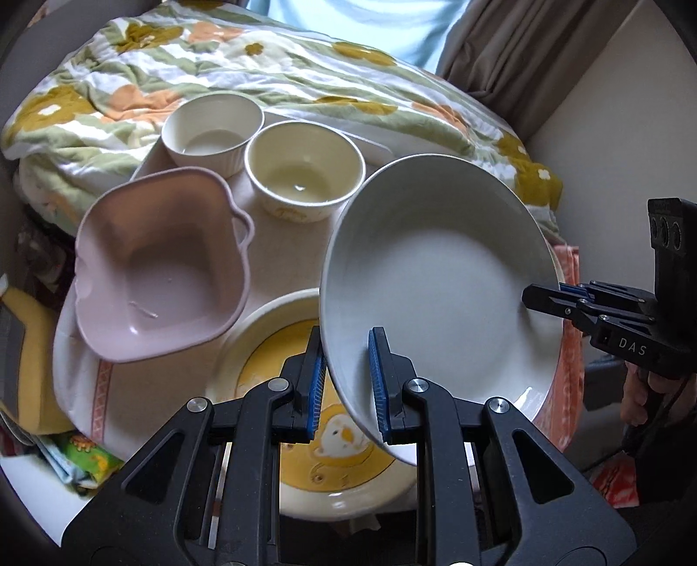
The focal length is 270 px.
How far away from the viewer does pixel x=315, y=120 sit?
[a] 366 millimetres
[b] 551 millimetres
b

Tell me if pixel x=436, y=53 is farther away than pixel x=462, y=109.
[a] Yes
[b] No
a

What's the camera depth reading for pixel x=429, y=229?
[a] 335 millimetres
[b] 160 millimetres
[c] 76 millimetres
[d] 36 millimetres
b

What's the straight distance from pixel x=429, y=229 over to pixel x=462, y=109?
[a] 1062 millimetres
[b] 552 millimetres
a

Estimate, in the real 3D scene, the distance from pixel x=436, y=53 to pixel x=339, y=316.
[a] 1594 millimetres
[b] 2527 millimetres
a

